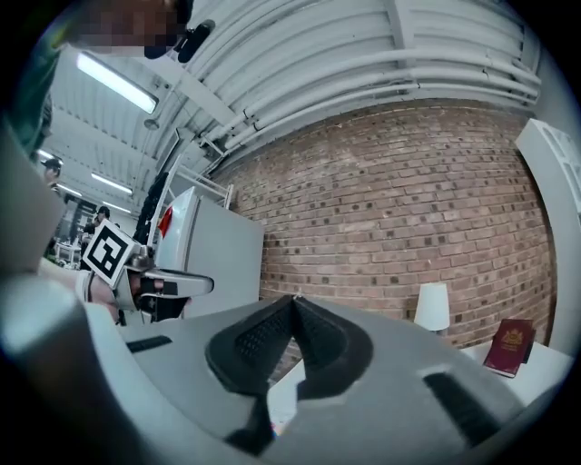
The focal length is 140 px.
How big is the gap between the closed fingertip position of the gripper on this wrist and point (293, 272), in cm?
77.9

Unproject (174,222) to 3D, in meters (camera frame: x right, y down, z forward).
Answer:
(-0.552, -0.027, 0.525)

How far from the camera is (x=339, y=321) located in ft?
0.21

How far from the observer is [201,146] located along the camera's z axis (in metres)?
1.44

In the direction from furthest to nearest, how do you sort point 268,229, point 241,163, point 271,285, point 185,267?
1. point 241,163
2. point 268,229
3. point 271,285
4. point 185,267

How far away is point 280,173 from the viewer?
115.9 centimetres

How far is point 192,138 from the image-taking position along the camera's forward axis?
1.43m

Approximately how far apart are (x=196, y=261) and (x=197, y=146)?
1742mm

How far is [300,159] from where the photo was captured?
1.09 metres

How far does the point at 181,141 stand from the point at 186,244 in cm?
184.0

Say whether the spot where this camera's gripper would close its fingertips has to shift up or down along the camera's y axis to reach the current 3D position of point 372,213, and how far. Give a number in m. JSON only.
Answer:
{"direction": "up", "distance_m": 0.136}

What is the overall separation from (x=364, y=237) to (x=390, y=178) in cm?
40.2

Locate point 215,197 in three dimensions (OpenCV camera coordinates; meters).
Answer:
(-0.816, -0.330, 1.321)

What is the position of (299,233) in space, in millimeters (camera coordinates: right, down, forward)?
(43, 35, 908)

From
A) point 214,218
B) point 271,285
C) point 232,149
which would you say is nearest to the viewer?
point 214,218

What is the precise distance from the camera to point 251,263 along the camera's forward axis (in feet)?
2.73

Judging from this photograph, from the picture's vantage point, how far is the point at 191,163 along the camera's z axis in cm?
169.6

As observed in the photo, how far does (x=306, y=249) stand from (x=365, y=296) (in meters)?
0.43

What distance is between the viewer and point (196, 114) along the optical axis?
49.50 inches

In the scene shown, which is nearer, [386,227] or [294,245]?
[386,227]

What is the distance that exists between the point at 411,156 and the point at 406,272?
0.71 meters

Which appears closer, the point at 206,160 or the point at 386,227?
the point at 386,227

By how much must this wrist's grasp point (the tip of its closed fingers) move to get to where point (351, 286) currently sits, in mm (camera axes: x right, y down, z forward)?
(321, 254, 555)

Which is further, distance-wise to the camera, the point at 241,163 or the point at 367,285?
the point at 241,163

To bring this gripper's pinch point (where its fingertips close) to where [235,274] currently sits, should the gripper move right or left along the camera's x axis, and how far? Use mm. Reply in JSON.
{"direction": "left", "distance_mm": 309}

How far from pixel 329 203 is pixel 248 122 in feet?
4.20

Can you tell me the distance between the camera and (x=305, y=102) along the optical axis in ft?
3.01
